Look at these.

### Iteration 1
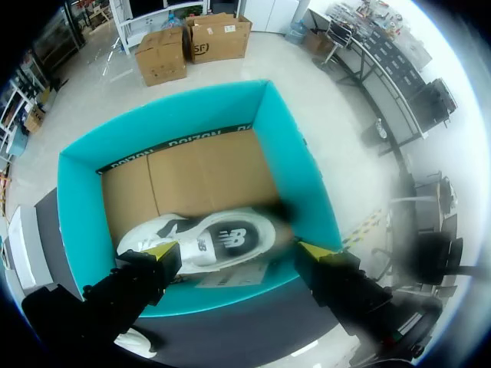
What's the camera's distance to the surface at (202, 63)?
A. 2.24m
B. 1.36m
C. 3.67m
B
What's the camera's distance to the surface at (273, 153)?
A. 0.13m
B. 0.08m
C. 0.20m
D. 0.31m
D
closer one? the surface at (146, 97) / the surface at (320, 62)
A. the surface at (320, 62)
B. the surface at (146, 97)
B
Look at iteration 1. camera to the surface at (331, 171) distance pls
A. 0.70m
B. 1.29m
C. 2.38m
B
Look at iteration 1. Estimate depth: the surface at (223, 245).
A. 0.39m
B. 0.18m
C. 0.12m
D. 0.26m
D

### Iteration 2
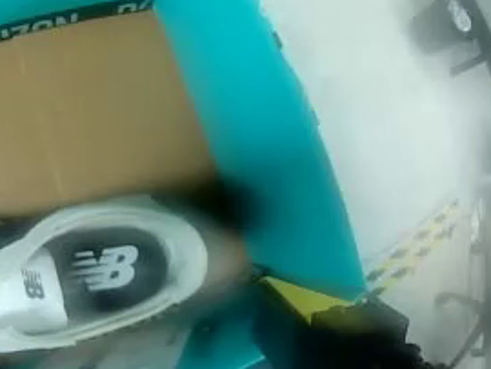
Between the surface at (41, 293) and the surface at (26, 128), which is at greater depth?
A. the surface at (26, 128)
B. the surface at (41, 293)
A

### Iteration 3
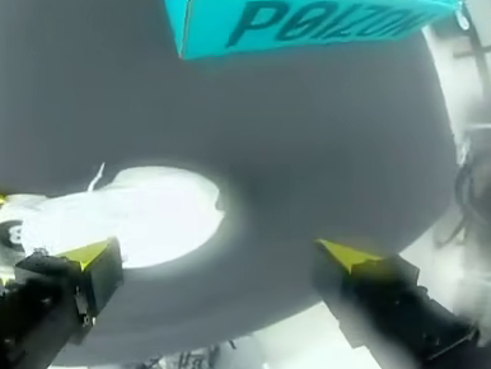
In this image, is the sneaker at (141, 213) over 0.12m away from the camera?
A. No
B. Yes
B
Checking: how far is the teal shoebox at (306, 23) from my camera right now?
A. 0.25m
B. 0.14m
A
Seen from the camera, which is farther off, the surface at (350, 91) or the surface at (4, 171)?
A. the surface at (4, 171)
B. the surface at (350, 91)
B

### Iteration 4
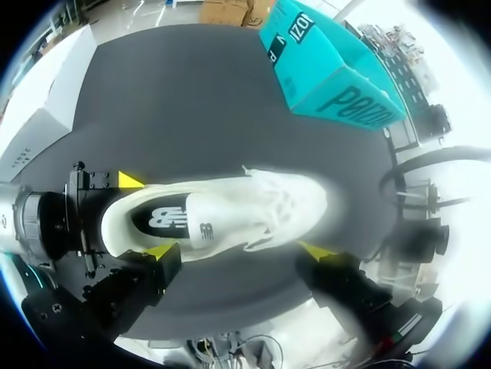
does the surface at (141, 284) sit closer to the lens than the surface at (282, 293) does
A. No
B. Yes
B
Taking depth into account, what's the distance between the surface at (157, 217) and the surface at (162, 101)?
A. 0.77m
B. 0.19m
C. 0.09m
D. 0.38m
B
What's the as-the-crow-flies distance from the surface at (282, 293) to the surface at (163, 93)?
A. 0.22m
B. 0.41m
B
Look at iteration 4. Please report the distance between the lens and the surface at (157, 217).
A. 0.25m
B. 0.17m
B

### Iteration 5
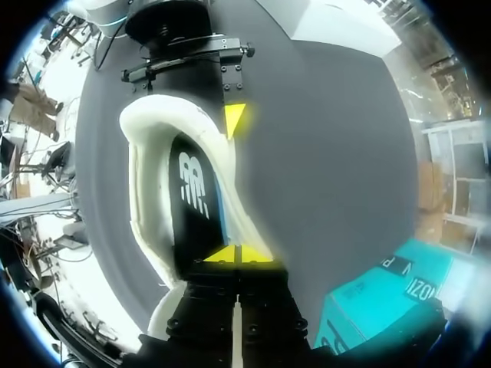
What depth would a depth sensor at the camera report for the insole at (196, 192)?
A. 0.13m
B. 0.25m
A

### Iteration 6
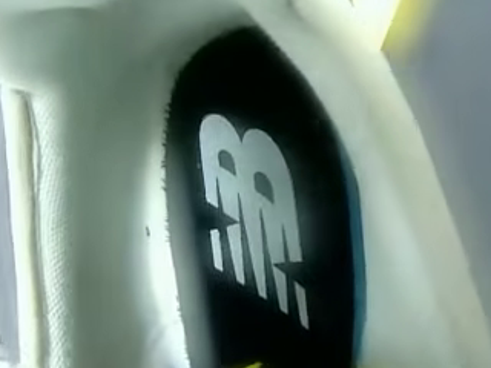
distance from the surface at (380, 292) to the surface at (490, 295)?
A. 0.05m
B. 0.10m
A
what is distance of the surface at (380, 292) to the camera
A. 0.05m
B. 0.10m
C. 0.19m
B
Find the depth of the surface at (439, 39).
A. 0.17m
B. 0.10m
B
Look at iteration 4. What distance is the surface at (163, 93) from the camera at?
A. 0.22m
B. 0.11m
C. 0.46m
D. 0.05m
A
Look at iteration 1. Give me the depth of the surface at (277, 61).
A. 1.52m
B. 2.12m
A
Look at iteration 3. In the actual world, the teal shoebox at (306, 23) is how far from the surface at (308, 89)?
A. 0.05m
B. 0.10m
B
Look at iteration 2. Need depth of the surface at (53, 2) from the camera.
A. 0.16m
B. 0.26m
B
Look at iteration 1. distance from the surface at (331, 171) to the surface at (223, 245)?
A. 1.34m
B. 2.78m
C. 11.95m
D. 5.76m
A
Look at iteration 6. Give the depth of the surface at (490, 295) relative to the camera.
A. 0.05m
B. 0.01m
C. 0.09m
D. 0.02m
C
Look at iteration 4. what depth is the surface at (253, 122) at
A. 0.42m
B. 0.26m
B
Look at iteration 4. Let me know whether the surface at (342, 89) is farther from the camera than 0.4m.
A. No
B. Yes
A
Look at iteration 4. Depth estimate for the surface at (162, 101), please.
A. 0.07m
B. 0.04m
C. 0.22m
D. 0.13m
C
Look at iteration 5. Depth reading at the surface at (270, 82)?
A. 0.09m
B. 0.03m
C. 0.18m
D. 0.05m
C
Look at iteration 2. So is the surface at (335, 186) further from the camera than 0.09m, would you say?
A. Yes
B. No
A
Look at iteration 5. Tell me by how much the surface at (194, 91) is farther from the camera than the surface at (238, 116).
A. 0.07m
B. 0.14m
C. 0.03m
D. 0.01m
C
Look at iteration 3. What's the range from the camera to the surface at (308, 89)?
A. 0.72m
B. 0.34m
B
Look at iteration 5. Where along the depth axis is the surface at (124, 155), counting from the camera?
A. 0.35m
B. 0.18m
B
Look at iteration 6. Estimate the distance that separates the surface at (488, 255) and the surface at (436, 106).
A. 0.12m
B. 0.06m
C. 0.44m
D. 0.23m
B
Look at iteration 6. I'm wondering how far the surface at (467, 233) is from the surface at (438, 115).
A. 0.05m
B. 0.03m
A
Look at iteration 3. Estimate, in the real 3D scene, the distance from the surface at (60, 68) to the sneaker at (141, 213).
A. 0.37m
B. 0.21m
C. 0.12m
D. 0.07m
B
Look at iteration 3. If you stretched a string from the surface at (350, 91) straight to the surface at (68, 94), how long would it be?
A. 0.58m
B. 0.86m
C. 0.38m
C
